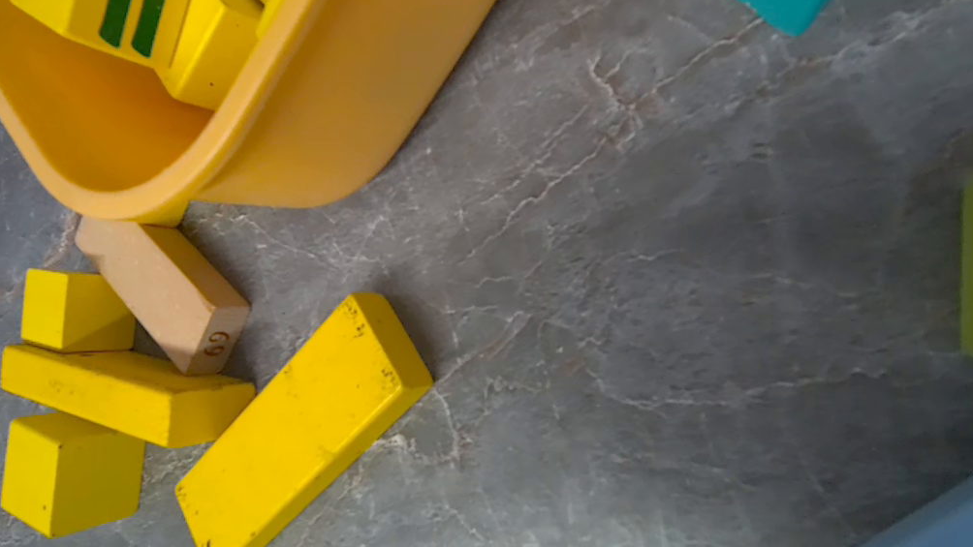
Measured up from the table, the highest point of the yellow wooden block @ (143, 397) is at 0.03 meters.
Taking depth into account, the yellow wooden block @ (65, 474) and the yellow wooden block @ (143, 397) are 0.05 meters apart.
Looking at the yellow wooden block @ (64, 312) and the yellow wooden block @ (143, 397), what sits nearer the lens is the yellow wooden block @ (143, 397).
